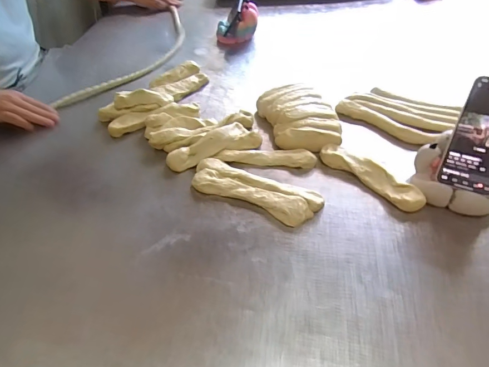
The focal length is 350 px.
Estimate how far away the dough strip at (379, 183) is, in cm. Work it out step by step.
Opposite edges: (324, 147), (424, 206)
Physical size ≈ 17.8 cm
Size in the image = √((424 - 324)² + (206 - 147)²) = 116 px
Distance from the camera = focal length × physical size / size in the image = 350 × 17.8 / 116 = 53.7 cm
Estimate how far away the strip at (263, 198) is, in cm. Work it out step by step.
Opposite edges: (192, 178), (311, 217)
Physical size ≈ 18.9 cm
Size in the image = √((311 - 192)² + (217 - 178)²) = 125 px
Distance from the camera = focal length × physical size / size in the image = 350 × 18.9 / 125 = 52.9 cm
